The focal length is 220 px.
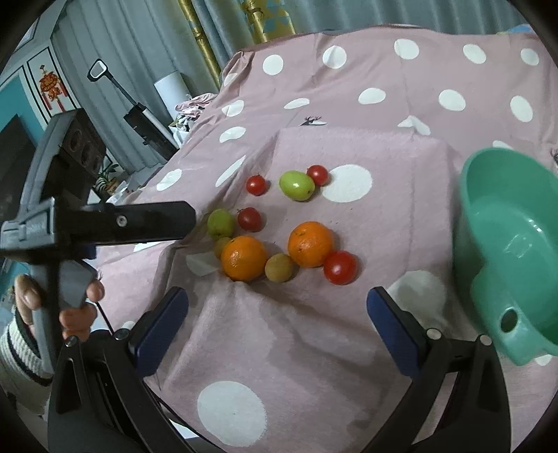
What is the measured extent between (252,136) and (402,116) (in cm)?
31.9

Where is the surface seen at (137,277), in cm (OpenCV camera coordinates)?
(-21.4, 7.4, 26.1)

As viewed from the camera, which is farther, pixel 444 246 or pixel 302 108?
pixel 302 108

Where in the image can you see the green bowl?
(502, 237)

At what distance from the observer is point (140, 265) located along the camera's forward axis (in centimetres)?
27.1

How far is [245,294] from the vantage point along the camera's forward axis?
0.17 m

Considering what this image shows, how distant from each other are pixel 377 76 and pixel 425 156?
33.4 centimetres

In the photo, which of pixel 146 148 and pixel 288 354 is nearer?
pixel 288 354

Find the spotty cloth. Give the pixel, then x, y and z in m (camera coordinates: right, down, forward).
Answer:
[349,331], at (0.046, 0.070, 0.127)

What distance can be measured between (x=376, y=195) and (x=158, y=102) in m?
1.62

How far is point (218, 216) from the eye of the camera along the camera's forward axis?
0.825 feet

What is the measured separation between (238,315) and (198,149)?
0.45 m

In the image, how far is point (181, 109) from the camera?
0.65 meters

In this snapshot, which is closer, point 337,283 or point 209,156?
point 337,283

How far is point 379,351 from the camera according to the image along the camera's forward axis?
10.8 centimetres

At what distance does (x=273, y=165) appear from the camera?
1.075 feet

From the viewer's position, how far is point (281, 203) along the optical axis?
0.28 m

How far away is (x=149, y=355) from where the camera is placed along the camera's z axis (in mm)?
60

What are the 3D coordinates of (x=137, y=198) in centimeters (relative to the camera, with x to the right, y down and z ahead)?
(-36.4, -7.6, 45.4)
